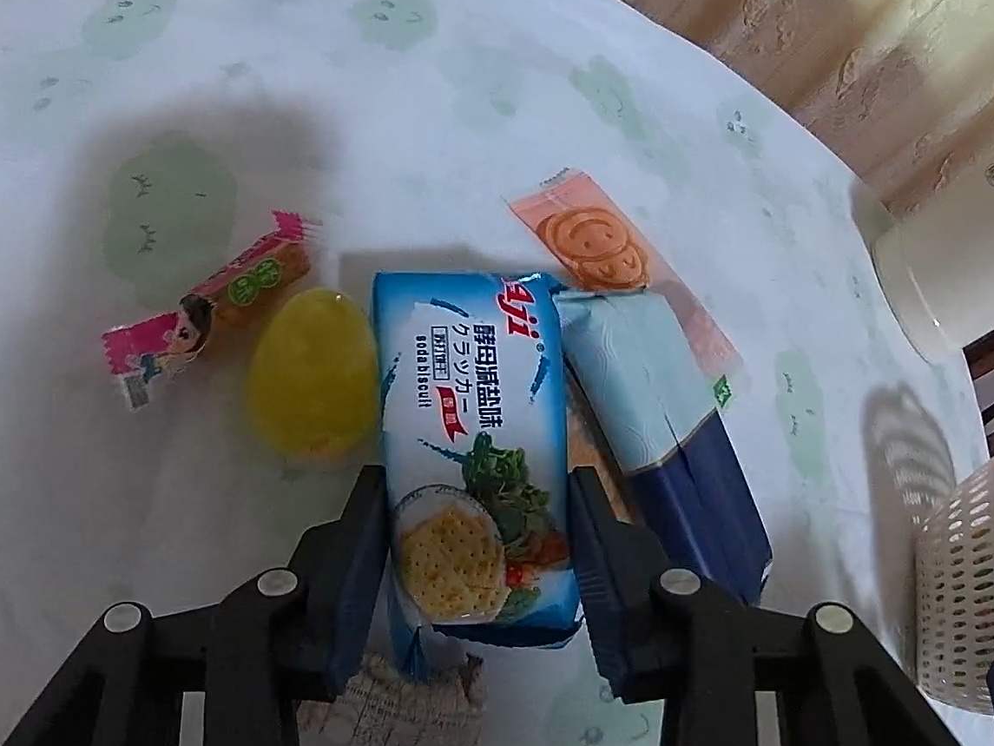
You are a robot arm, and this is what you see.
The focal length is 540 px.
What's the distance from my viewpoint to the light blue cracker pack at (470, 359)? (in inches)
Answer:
Around 4.7 inches.
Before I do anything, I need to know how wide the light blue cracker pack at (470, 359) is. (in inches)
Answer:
1.5 inches wide.
